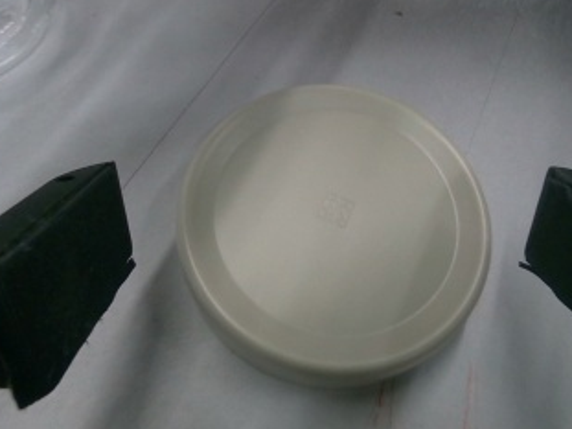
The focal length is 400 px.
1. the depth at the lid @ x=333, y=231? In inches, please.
4.1 in
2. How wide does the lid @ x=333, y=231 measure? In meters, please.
0.080 m
